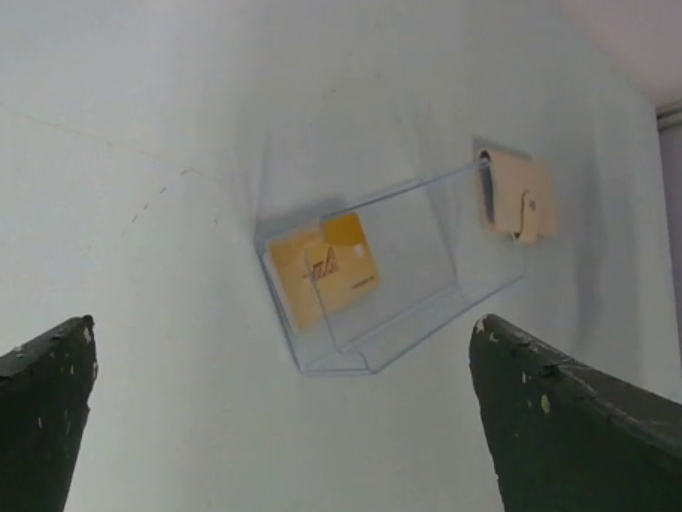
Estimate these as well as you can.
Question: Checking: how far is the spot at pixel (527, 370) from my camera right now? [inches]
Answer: 4.6 inches

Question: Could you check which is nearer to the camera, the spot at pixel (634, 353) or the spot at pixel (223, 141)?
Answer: the spot at pixel (223, 141)

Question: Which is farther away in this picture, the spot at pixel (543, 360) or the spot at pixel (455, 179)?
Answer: the spot at pixel (455, 179)

